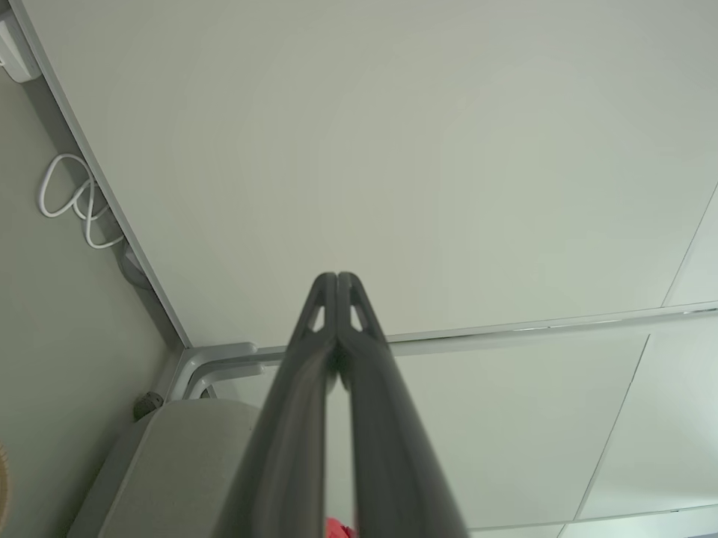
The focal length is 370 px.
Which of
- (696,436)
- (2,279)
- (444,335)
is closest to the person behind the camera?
(2,279)

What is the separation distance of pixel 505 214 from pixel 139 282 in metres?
0.813

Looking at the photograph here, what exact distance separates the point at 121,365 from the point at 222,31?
67.2cm

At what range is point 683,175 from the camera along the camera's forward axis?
0.684m

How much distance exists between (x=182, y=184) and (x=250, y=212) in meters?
0.134

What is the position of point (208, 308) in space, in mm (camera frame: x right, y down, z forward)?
(-346, 90, 831)

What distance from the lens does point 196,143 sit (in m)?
0.627

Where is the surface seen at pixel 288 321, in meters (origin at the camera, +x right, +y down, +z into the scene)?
(-0.166, 0.124, 0.857)

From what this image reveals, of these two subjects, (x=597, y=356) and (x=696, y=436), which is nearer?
(x=597, y=356)

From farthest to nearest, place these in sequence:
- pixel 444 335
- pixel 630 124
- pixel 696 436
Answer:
pixel 696 436 → pixel 444 335 → pixel 630 124

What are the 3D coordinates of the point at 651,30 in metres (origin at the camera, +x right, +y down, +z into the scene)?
(0.460, -0.375, 0.553)

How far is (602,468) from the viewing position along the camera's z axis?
1.195 metres

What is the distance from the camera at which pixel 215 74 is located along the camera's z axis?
568mm

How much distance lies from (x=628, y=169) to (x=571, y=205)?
114mm

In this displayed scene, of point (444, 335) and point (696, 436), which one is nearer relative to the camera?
point (444, 335)

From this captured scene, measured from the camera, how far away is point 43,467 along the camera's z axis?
539 mm

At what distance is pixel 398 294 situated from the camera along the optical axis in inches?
32.32

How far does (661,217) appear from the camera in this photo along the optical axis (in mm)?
730

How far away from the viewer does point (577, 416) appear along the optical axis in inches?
41.74

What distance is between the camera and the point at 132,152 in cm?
63.2

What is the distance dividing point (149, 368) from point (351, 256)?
1.786ft

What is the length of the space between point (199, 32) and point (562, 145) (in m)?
0.634

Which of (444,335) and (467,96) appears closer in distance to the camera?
(467,96)
